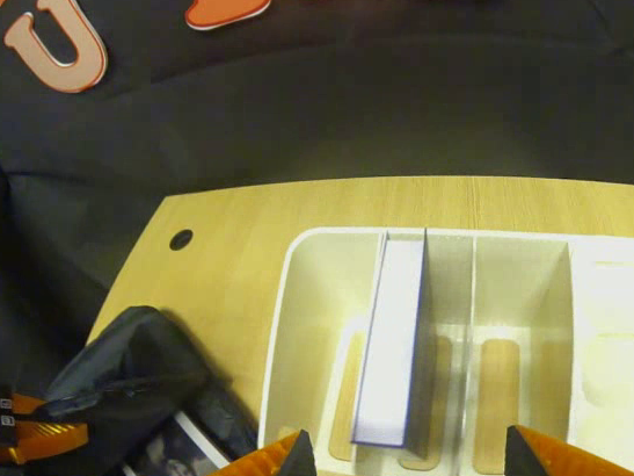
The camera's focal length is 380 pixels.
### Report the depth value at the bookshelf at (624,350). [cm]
About 19 centimeters from the camera.

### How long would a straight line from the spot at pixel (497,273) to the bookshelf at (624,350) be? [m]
Best guess: 0.14 meters.

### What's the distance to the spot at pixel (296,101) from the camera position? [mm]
It's about 500 millimeters away.

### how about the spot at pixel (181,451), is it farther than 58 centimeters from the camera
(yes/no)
no

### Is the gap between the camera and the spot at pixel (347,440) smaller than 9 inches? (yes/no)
no

